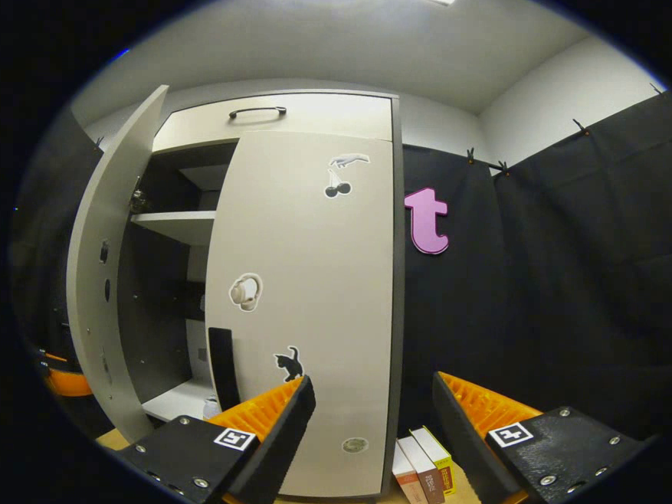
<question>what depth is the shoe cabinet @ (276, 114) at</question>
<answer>35.7 cm</answer>
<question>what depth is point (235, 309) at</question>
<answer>26.6 cm</answer>
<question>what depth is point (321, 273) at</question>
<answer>28.4 cm</answer>
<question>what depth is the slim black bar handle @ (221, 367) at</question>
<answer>22.5 cm</answer>
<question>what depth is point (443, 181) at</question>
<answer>80.9 cm</answer>
